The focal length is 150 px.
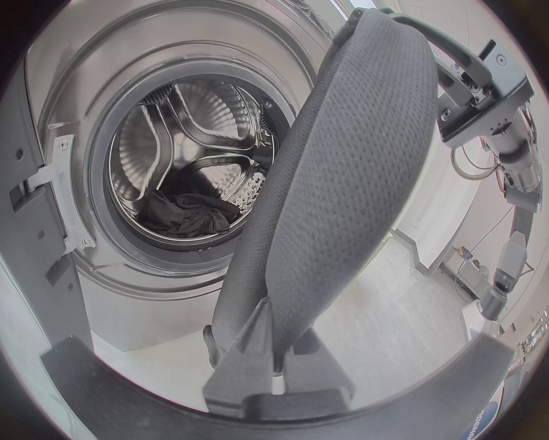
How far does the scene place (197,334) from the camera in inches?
14.22

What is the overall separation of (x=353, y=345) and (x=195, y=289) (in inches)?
25.41

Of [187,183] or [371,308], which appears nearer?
[187,183]

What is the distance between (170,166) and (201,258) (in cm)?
27.9

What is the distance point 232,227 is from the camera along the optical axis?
13.44 inches

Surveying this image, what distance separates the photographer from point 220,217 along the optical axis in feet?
1.18

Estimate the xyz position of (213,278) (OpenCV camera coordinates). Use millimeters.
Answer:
(-124, 121, 283)

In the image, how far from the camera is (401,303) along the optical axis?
72.3 centimetres

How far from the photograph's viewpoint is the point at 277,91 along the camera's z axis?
158 mm

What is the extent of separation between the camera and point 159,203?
28.7cm

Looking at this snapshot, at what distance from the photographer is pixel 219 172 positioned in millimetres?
477

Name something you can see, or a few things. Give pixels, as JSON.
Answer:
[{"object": "dark grey mesh garment", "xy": [343, 161]}]

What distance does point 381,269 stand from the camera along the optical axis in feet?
3.33

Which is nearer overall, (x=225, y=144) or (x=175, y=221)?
(x=175, y=221)

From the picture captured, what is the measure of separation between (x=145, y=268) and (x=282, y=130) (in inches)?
11.98

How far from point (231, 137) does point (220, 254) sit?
368mm

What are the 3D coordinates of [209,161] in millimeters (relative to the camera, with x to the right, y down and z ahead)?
(-199, -184, 424)

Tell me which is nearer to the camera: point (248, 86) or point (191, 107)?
point (248, 86)
